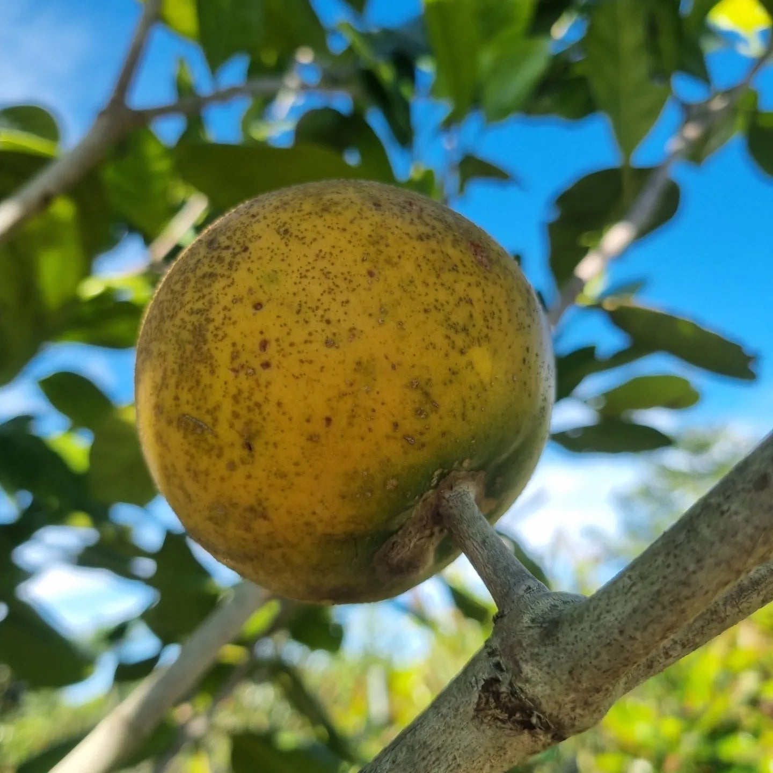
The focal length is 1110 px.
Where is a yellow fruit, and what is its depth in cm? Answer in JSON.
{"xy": [340, 385], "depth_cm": 21.2}
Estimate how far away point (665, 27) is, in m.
0.428
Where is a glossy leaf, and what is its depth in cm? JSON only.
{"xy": [256, 169], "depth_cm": 33.3}
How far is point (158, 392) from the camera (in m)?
0.228
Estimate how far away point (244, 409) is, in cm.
21.5
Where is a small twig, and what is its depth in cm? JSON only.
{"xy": [486, 549], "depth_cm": 19.9}
